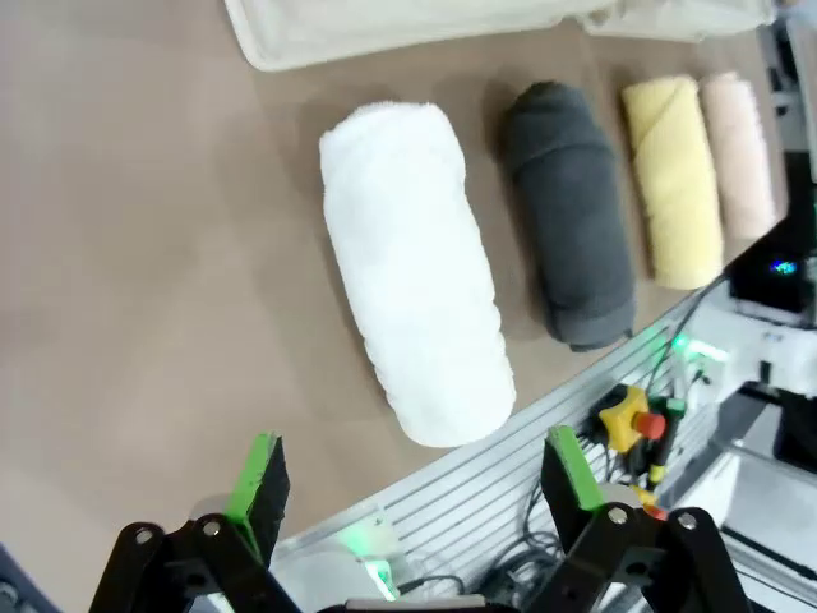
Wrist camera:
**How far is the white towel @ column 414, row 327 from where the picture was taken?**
The distance between the lens and the white towel @ column 414, row 327 is 260 mm.

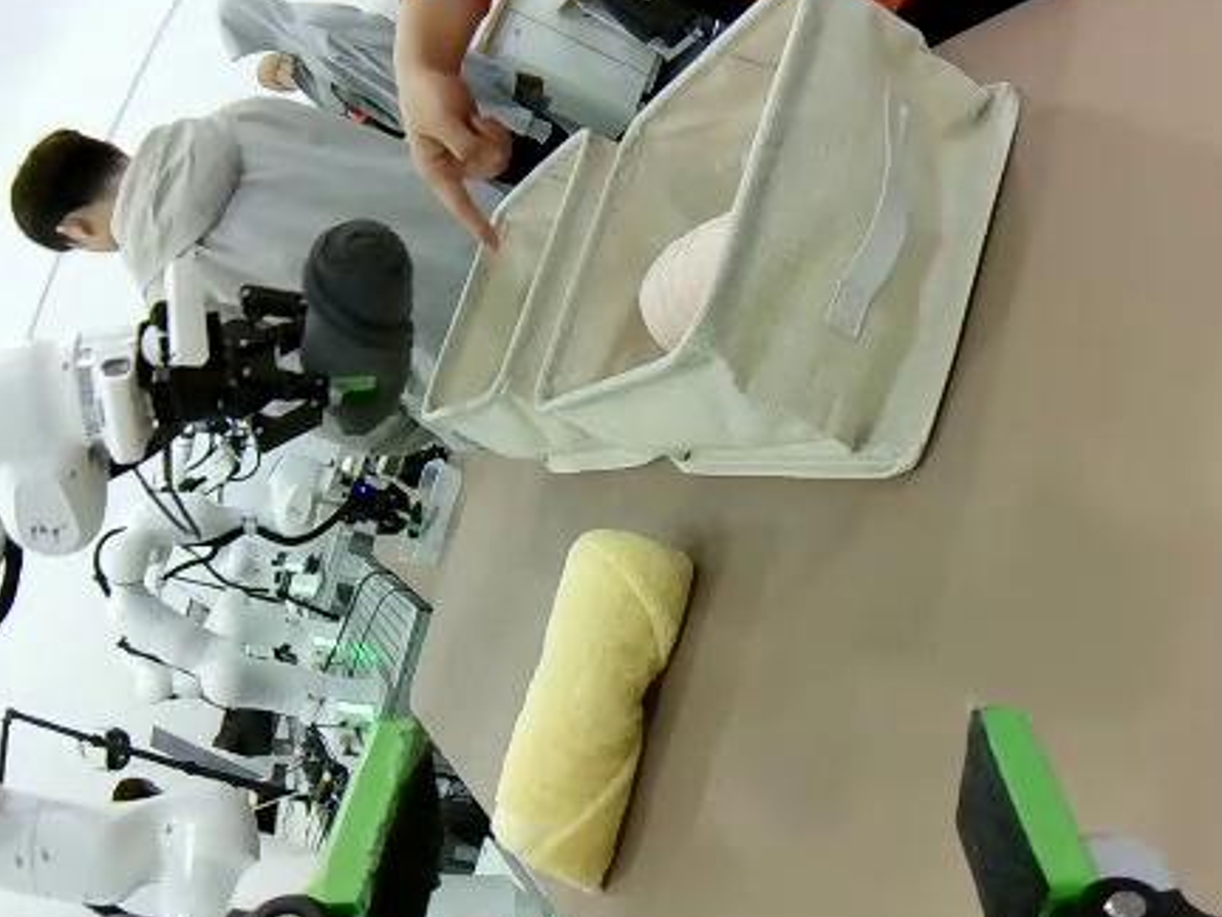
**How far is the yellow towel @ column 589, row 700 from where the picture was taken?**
The distance between the lens and the yellow towel @ column 589, row 700 is 598 mm.

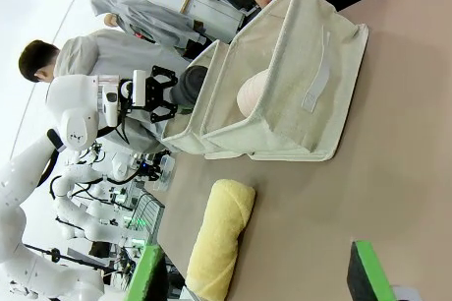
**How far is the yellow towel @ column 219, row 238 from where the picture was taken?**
The distance between the lens and the yellow towel @ column 219, row 238 is 598 mm.

